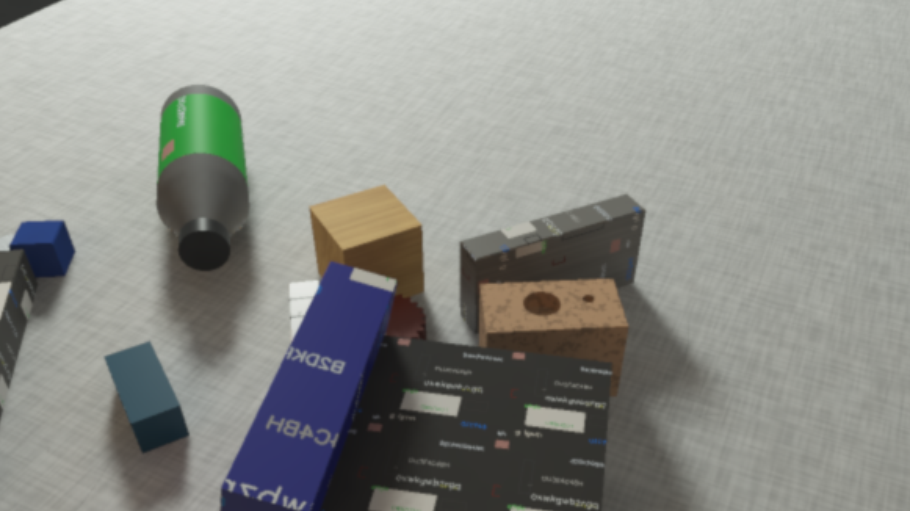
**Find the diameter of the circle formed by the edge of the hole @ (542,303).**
2.0 centimeters

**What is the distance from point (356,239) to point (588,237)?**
13.3 centimeters

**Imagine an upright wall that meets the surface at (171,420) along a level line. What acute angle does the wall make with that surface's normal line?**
90°

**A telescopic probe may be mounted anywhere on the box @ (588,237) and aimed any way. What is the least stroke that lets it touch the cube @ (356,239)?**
3.2 centimeters

